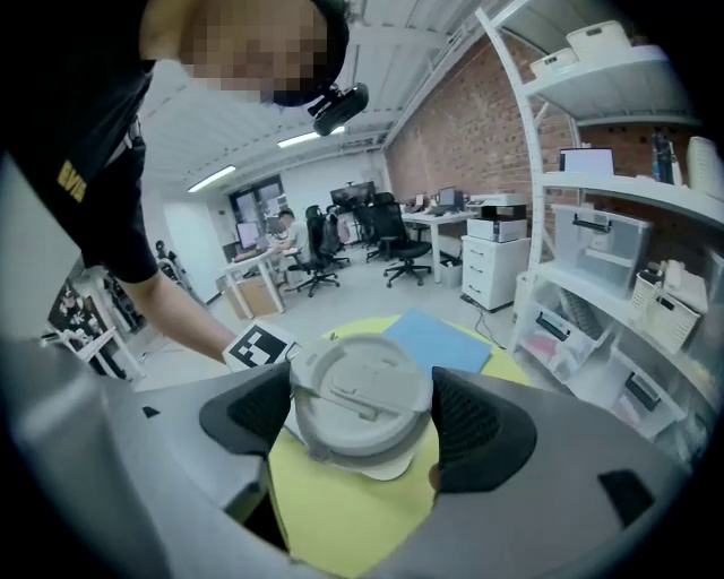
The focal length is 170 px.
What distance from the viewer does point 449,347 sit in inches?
11.97

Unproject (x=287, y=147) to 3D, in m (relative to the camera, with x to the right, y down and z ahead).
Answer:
(-1.690, -3.209, 3.169)

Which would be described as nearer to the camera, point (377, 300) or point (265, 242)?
point (377, 300)

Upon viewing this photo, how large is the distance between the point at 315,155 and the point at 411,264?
4.03 metres

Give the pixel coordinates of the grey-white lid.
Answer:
(363, 396)

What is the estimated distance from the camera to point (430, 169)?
234.9 centimetres

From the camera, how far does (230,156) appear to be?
2.59 meters

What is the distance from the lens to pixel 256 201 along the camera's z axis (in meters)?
4.48

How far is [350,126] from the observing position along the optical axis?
9.164 ft

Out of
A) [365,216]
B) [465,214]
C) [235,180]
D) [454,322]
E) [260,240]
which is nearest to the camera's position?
[454,322]

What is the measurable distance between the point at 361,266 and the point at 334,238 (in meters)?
1.02

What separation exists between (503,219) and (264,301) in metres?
2.67

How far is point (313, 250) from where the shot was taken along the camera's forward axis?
221.7 cm

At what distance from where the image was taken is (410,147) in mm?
2705

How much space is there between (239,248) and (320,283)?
136.2 cm

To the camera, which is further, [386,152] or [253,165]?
[386,152]

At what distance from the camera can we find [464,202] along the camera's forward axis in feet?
5.56

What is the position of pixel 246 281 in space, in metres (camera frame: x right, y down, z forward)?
(-1.475, -0.054, 1.966)
